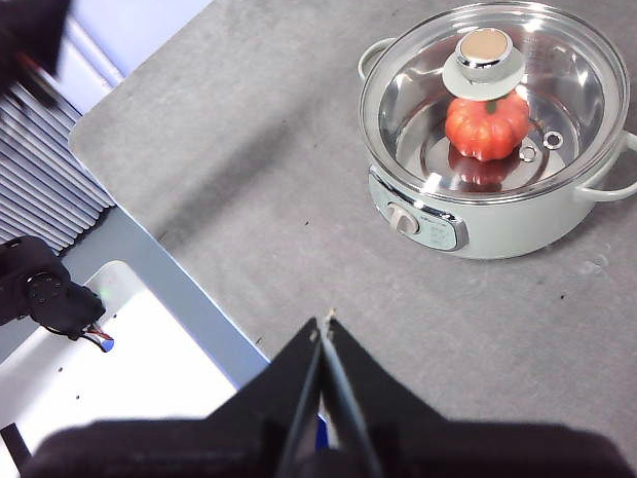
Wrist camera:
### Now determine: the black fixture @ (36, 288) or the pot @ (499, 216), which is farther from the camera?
It's the black fixture.

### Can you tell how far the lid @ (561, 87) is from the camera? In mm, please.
Maybe 464 millimetres.

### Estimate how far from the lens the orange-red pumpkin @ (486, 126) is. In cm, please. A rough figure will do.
Looks like 46 centimetres.

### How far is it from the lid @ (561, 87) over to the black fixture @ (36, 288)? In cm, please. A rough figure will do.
Roughly 58 centimetres in a straight line.

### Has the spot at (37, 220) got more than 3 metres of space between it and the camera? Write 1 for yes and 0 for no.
0

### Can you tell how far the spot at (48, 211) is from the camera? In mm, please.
1530 millimetres or so.

